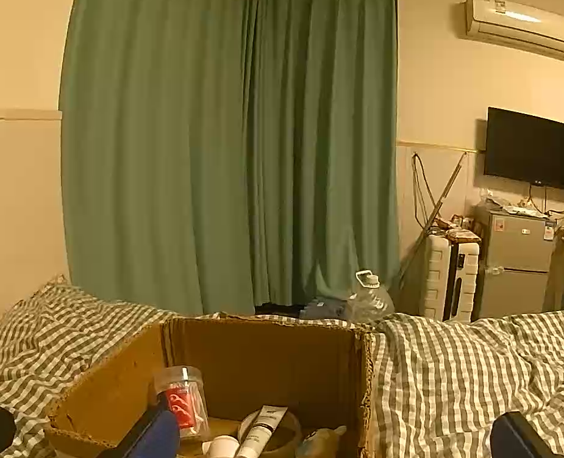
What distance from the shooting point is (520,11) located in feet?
5.591

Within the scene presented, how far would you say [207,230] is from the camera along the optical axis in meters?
1.869

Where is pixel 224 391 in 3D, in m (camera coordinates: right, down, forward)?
(-0.080, 0.206, 0.451)

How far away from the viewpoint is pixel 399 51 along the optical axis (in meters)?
2.149

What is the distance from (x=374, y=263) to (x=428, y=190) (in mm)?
570

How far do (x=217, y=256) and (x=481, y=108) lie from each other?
5.904 ft

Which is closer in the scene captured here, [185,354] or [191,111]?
[185,354]

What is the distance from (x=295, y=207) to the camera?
7.988 ft

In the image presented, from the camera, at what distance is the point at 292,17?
2314mm

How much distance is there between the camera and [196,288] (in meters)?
1.753

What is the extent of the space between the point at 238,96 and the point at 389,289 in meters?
1.530

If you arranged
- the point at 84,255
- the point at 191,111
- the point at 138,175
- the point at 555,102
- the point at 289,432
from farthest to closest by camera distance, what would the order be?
the point at 555,102, the point at 191,111, the point at 138,175, the point at 84,255, the point at 289,432

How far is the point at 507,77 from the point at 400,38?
2.366 ft

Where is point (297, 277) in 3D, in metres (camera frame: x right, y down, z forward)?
(0.101, 0.322, 2.484)

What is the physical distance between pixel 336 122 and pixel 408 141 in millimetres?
457

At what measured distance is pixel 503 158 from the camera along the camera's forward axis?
197.2 centimetres

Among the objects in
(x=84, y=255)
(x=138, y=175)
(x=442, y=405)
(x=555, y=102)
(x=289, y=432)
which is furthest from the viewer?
(x=555, y=102)

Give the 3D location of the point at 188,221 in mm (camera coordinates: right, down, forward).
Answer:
(-430, -43, 1694)

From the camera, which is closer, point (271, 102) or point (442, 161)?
point (442, 161)

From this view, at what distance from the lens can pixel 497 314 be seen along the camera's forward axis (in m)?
1.777

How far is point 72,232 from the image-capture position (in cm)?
104.0

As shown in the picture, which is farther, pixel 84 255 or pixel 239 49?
pixel 239 49

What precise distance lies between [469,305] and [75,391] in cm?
192.5
